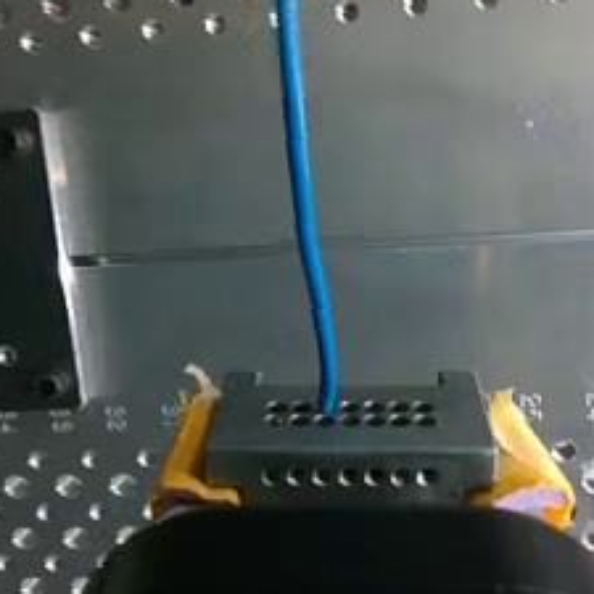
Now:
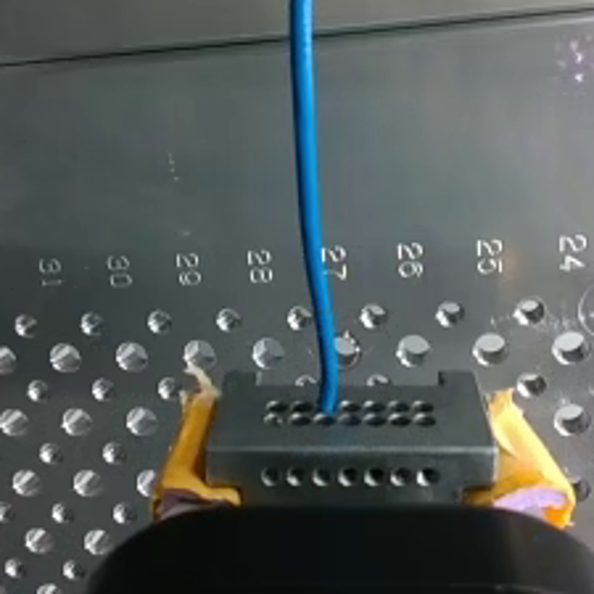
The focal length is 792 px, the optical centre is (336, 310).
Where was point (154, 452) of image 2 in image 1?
hidden
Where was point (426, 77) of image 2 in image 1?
[482, 273]
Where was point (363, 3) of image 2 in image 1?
[434, 219]
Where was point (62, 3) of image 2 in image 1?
[197, 211]
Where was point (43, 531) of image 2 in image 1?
out of view
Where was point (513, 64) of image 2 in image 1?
[550, 266]
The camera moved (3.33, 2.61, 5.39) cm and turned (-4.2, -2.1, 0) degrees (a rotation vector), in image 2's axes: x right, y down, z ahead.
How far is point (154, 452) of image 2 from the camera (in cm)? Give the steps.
Match in image 1: hidden, so can't triangulate
Depth by eye ≈ 23.3 cm
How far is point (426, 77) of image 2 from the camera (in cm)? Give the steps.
Match in image 1: (482, 273)
Lens distortion: small
Without the rotation = (482, 273) rotated by (4.2, 2.1, 0) degrees = (513, 214)
Disparity in y = 214 - 77 = 137 px
Pixels from centre = 214 - 310 = -96 px
Depth = (focal length × move down - pixels from centre × move ahead) / disparity = (792 × 2.61 - (-96) × 5.39) / 137 = (2067.12 - (-517.44)) / 137 = 2584.56 / 137 = 18.9 cm
